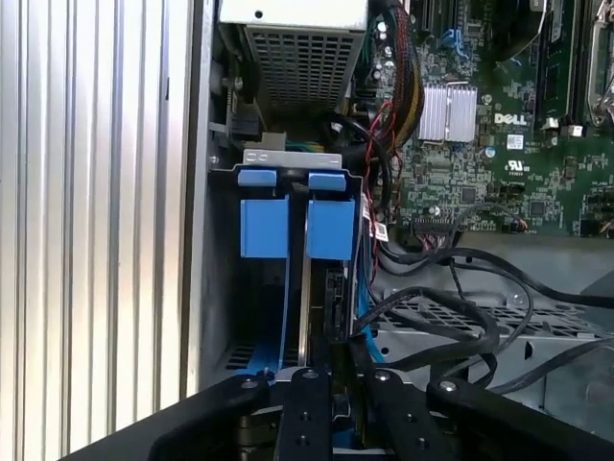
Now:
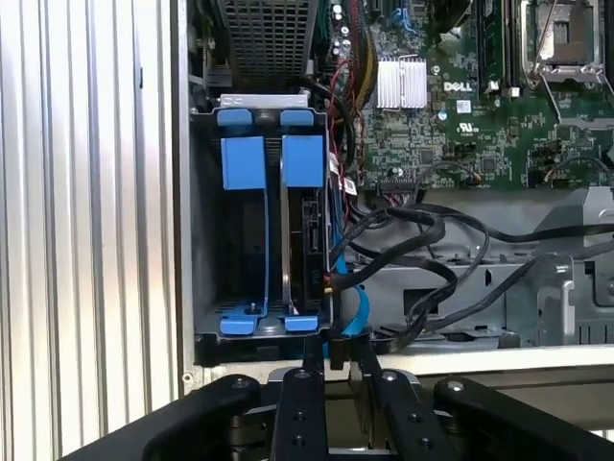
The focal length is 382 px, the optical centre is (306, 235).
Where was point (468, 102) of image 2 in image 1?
[521, 137]
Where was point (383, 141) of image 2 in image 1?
[421, 176]
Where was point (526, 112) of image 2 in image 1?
[586, 152]
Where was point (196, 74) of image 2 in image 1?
[218, 121]
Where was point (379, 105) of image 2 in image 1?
[420, 136]
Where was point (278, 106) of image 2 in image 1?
[308, 165]
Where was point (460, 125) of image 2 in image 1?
[509, 162]
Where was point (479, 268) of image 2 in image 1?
[518, 339]
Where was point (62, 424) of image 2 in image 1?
[70, 441]
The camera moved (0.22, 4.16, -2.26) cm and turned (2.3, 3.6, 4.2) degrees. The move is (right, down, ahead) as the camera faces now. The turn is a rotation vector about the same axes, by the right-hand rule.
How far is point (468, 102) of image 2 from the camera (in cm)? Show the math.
Match in image 1: (521, 137)
Lens distortion: small
Corrected for the turn = (521, 137) rotated by (-2.3, -3.6, -4.2) degrees = (482, 142)
Parallax in y = 142 − 102 = 40 px
Pixels from centre = 142 − 235 = -93 px
Depth = (focal length × move down − pixels from centre × move ahead) ÷ parallax = (382 × 4.16 − (-93) × (-2.26)) ÷ 40 = (1589.12 − 210.18) ÷ 40 = 1378.94 ÷ 40 = 34.5 cm
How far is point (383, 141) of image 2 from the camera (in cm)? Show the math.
Match in image 1: (421, 176)
Lens distortion: small
Corrected for the turn = (421, 176) rotated by (-2.3, -3.6, -4.2) degrees = (391, 185)
Parallax in y = 185 − 141 = 44 px
Pixels from centre = 185 − 235 = -50 px
Depth = (focal length × move down − pixels from centre × move ahead) ÷ parallax = (382 × 4.16 − (-50) × (-2.26)) ÷ 44 = (1589.12 − 113) ÷ 44 = 1476.12 ÷ 44 = 33.5 cm
